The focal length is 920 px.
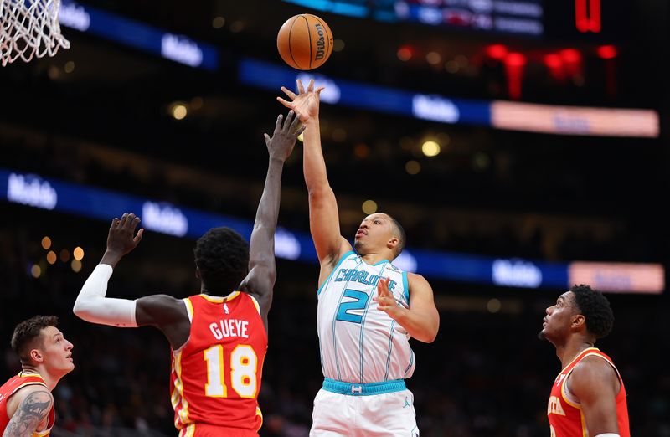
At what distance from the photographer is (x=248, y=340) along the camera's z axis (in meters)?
4.40

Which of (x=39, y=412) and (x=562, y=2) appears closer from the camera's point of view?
(x=39, y=412)

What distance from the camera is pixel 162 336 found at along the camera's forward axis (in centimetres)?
1894

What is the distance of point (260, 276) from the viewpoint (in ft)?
15.5

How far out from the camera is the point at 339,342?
5379mm

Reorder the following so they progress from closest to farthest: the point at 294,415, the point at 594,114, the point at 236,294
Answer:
the point at 236,294
the point at 294,415
the point at 594,114

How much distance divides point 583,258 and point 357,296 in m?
19.8

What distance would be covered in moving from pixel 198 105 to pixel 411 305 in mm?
21344

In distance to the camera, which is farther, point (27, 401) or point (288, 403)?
point (288, 403)

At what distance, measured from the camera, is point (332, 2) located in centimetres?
2564

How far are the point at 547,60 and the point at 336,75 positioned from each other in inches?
346

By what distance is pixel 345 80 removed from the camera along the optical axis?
77.2ft

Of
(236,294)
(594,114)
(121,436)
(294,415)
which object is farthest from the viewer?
(594,114)

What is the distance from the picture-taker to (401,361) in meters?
5.38

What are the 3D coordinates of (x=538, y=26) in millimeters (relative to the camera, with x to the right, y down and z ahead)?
(5823, -5488, 26312)

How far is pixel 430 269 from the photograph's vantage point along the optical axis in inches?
907

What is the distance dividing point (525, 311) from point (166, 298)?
22.9m

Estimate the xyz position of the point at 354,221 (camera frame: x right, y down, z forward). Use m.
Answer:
(0.58, 0.09, 27.06)

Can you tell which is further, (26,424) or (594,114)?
(594,114)

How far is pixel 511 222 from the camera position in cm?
2861

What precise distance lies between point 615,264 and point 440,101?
6.27 metres

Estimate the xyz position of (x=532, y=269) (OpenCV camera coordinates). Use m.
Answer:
(5.07, 1.30, 23.70)

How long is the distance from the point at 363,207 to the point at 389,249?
69.8ft
